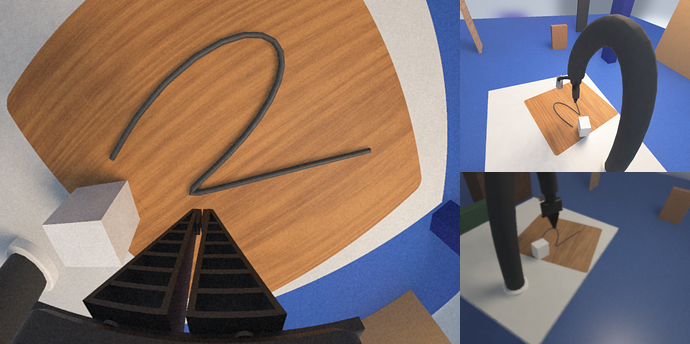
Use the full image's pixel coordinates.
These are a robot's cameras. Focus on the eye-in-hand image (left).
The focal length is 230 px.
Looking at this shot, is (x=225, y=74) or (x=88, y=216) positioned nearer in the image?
(x=88, y=216)

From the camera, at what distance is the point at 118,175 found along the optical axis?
203 mm

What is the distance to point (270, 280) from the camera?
0.918ft

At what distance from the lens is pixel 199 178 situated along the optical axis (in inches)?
8.27

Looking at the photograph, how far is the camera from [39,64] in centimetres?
15.1

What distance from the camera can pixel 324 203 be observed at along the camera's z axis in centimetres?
24.1

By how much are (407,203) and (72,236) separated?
1.307 ft

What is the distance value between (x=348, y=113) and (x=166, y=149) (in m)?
0.180

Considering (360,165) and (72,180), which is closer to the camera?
(72,180)

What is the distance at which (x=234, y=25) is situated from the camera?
0.165 m

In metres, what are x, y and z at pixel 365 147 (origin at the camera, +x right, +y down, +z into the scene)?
(0.148, -0.027, 0.221)

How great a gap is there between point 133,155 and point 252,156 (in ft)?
0.359

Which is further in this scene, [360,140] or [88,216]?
[360,140]

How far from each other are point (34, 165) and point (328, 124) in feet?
1.023

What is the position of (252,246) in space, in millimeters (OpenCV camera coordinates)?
(25, 84, 252)

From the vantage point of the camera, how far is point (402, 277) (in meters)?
1.531

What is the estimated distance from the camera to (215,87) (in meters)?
0.184
